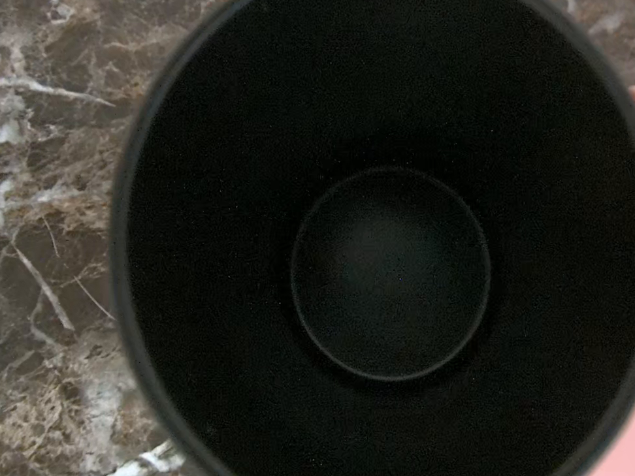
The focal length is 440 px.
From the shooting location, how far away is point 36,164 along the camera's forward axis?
20.3cm

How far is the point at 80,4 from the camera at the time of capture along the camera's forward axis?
21.3 centimetres

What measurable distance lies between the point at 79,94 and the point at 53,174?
0.035 meters

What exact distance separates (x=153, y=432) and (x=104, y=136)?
0.378 feet

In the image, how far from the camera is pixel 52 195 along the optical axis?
7.83 inches

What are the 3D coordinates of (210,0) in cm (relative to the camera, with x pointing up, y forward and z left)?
(9.7, 19.8, 4.5)

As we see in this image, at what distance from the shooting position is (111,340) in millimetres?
182

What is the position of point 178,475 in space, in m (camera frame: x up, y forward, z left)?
(-0.081, 0.167, 0.049)

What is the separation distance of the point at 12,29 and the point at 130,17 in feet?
0.190

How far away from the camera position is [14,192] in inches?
8.01

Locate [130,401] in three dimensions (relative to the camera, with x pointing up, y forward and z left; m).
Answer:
(-0.058, 0.175, 0.069)

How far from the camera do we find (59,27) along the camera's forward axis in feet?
0.700

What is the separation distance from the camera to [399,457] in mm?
87

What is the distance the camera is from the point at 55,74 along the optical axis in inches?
8.24

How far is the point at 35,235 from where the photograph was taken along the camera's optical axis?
0.197 m
